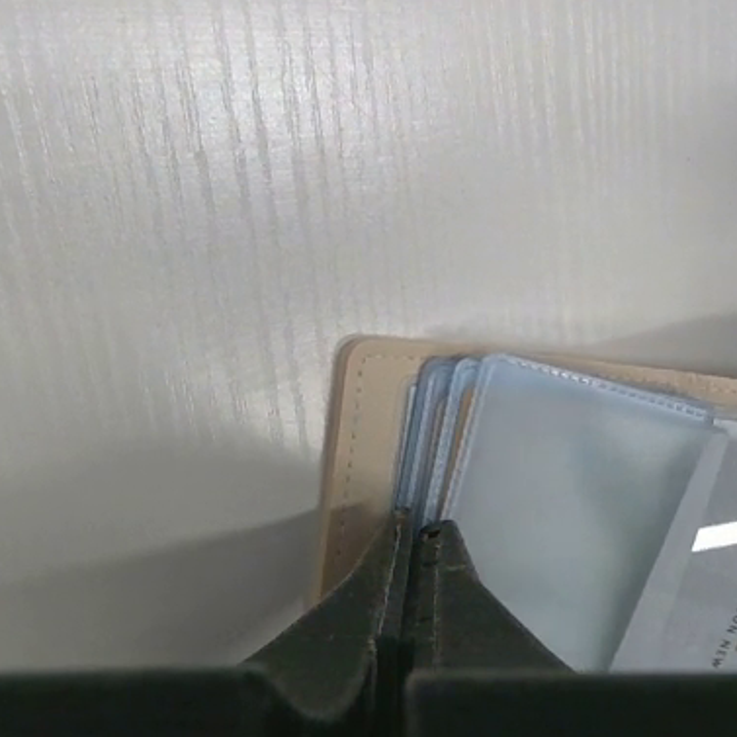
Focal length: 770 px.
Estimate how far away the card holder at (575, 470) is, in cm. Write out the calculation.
Real size ~ 4.7 cm
Opposite edges: (460, 455), (659, 547)
Apparent size = sqrt((659 - 460)**2 + (547 - 455)**2) = 219 px
Depth = focal length * real size / apparent size = 770 * 4.7 / 219 = 16.5 cm
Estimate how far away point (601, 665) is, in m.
0.170
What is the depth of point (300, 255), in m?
0.133
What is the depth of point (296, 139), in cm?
12.7
